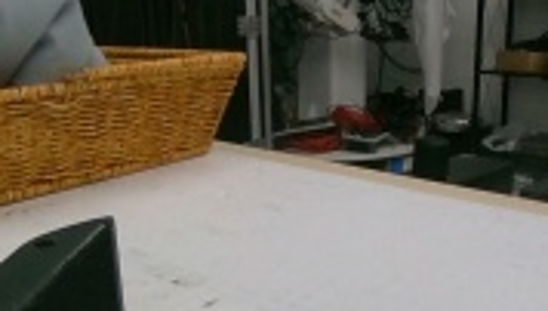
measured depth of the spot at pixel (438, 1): 3.13 m
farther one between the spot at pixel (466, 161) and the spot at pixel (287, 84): the spot at pixel (287, 84)
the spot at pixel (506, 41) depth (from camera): 3.30 m
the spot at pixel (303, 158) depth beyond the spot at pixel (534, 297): 0.28 m
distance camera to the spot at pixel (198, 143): 0.59 m
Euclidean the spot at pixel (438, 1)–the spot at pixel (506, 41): 0.45 m
